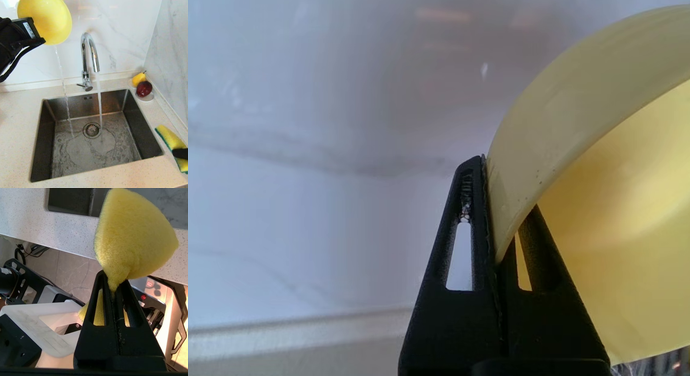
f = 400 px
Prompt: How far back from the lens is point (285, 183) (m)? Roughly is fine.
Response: 0.39 metres

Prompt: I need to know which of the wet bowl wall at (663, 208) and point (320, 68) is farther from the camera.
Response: Point (320, 68)

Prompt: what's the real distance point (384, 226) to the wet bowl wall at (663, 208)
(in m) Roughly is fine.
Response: 0.32 metres

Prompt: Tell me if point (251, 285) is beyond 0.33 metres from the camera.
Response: Yes

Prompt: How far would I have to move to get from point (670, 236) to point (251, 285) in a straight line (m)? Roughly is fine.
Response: 0.42 metres

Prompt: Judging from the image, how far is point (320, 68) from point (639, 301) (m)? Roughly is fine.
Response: 0.30 metres

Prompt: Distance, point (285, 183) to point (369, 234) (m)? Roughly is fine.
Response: 0.11 metres

